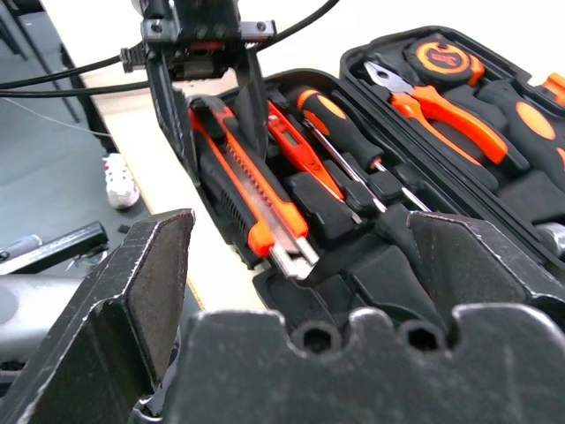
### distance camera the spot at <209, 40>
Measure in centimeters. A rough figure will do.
19 centimeters.

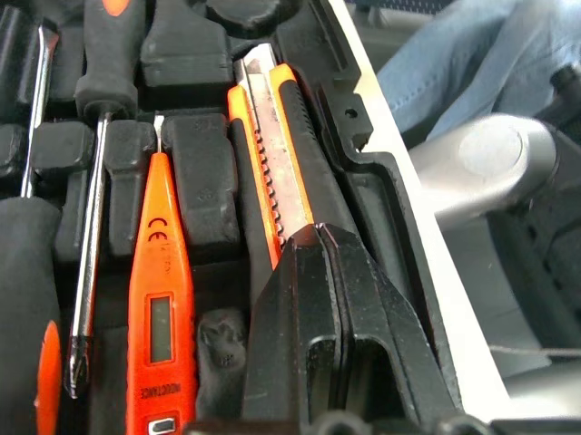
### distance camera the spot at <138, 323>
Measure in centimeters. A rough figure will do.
10 centimeters.

